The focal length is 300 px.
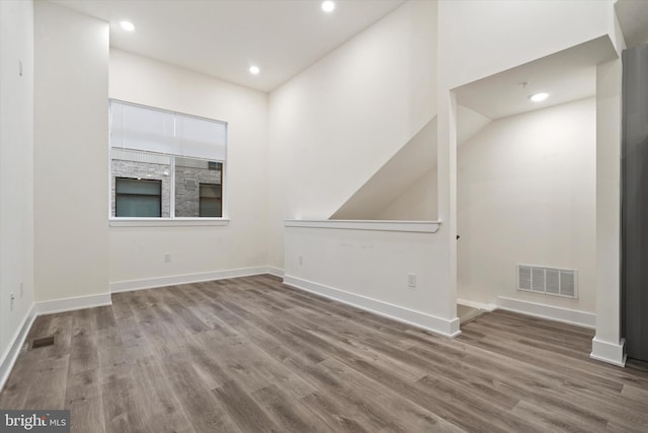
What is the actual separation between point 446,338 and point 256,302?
86.0 inches

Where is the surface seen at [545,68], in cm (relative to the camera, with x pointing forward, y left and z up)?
(232, -170, 114)

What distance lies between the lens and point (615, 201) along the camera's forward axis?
2.17 meters

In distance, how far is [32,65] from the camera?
319cm

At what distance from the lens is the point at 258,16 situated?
3609mm

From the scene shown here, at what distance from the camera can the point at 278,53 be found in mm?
4406

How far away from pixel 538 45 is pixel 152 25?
418cm

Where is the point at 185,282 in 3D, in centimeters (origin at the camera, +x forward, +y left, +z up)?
(479, 219, -104)

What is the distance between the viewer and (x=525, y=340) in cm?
260

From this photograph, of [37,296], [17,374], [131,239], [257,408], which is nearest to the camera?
[257,408]

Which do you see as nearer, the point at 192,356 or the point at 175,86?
the point at 192,356

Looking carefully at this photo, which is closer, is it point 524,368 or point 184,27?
point 524,368

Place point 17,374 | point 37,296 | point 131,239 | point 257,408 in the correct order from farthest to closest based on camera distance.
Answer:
point 131,239
point 37,296
point 17,374
point 257,408

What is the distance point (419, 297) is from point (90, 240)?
148 inches

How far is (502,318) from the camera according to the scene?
316 centimetres

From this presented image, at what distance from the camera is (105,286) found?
11.9ft

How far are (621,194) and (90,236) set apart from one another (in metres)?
5.10

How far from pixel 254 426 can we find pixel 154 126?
4548 mm

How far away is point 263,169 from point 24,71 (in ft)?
11.1

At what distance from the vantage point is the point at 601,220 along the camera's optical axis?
222 centimetres

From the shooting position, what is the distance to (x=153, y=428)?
148cm

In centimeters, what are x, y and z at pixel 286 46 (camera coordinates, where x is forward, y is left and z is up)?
(421, 53, 237)
